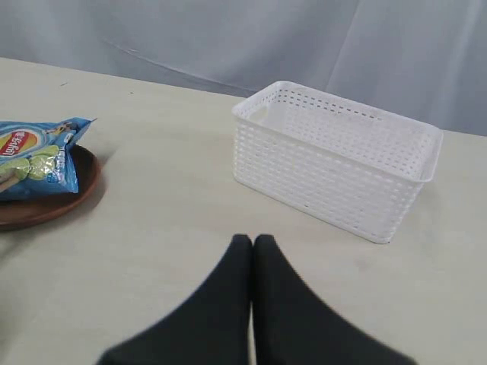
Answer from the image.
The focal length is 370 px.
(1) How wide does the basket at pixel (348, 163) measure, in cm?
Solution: 19.3 centimeters
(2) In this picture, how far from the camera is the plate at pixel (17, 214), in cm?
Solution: 36.9 centimeters
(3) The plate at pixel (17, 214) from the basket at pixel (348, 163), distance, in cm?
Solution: 32.5 centimeters
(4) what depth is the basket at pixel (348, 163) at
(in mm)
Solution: 360 millimeters
